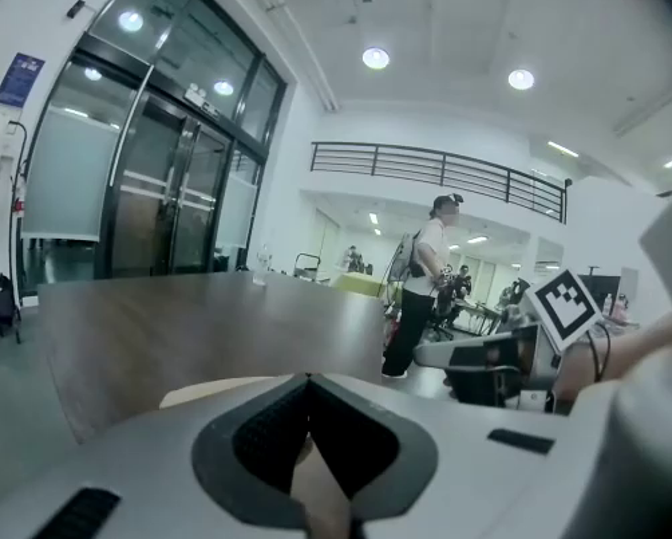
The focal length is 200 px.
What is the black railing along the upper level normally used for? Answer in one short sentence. It keeps people from falling off the upper level.
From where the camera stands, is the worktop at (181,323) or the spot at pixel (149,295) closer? The worktop at (181,323).
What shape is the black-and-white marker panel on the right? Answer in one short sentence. The marker panel is square.
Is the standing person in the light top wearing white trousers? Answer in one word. No
